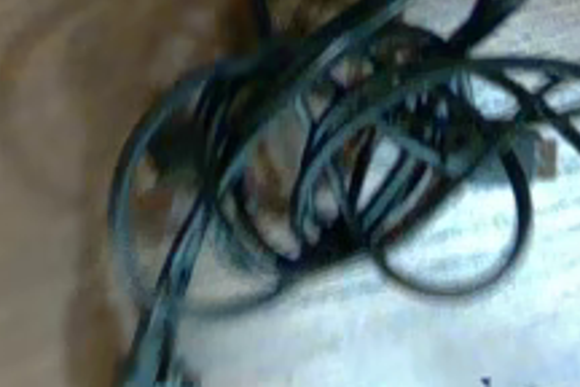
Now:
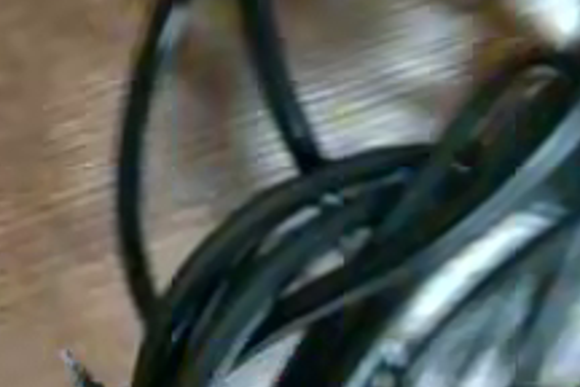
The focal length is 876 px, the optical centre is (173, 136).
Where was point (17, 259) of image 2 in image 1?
[95, 123]
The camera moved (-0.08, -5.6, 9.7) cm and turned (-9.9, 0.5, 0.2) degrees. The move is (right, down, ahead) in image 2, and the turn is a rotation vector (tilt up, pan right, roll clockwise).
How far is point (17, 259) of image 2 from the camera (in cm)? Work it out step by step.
In image 1: (95, 123)
Lens distortion: small
Without the rotation = (95, 123) rotated by (9.9, -0.5, -0.2) degrees = (86, -30)
Disparity in y = -30 − 259 = -289 px
Pixels from centre = -30 − 136 = -166 px
Depth = (focal length × move down − pixels from centre × move ahead) ÷ disparity = (876 × (-5.6) − (-166) × 9.7) ÷ (-289) = (-4905.6 − (-1610.2)) ÷ (-289) = -3295.4 ÷ (-289) = 11.4 cm
